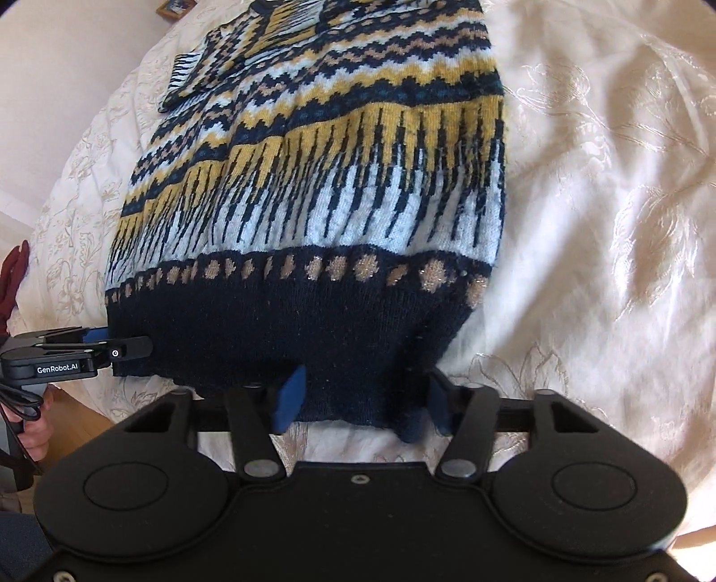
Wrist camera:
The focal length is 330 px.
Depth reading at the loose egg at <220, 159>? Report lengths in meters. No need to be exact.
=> not found
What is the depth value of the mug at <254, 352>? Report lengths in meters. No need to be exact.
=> not in frame
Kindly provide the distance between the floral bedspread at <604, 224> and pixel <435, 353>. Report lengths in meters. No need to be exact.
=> 0.10
